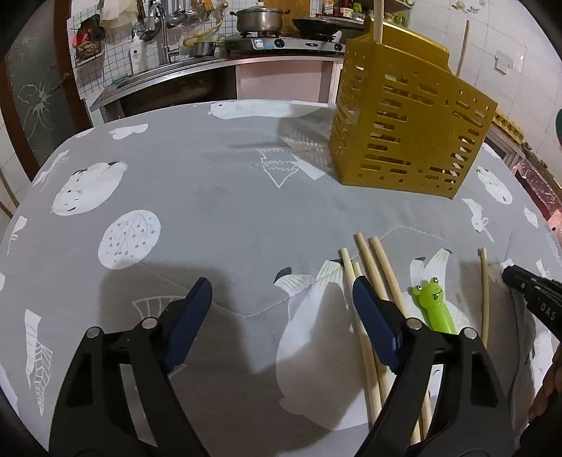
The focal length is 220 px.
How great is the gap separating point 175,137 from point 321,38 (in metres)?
1.26

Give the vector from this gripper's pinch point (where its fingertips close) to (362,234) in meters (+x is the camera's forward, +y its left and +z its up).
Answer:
(0.026, -0.062, 0.027)

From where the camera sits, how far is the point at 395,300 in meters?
0.12

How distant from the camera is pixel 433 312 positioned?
107mm

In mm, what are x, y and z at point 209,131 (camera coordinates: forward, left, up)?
(241, 88, 114)

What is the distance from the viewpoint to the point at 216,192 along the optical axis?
17.6 centimetres

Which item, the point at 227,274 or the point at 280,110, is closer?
the point at 227,274

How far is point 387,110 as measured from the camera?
5.36 inches

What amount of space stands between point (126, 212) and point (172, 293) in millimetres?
95

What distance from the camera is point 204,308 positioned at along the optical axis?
0.09 m

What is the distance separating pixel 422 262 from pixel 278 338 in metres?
0.12

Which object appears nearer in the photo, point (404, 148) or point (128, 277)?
point (128, 277)

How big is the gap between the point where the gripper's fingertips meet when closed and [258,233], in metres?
0.04

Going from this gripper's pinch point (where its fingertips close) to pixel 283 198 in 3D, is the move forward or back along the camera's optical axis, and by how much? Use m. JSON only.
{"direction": "forward", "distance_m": 0.044}

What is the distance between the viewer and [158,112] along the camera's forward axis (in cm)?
29.5

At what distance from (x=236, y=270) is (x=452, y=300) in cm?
16.1

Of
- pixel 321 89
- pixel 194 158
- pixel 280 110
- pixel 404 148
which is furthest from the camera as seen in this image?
pixel 321 89

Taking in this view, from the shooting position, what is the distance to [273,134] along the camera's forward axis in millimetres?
240

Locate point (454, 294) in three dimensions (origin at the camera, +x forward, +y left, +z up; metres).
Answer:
(0.122, -0.135, -0.054)

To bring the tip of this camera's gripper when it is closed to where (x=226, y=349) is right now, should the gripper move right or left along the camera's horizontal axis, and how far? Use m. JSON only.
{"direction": "left", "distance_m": 0.029}

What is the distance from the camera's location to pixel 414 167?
0.17 metres

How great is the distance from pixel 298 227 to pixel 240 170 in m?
0.08

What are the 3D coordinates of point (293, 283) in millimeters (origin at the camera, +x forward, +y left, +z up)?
(131, -8, -36)

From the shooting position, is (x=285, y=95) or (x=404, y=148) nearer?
(x=404, y=148)

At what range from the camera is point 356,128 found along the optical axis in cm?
15.2

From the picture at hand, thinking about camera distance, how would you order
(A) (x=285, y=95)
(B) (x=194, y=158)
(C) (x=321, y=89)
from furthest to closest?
(C) (x=321, y=89) → (A) (x=285, y=95) → (B) (x=194, y=158)

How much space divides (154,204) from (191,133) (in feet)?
0.40
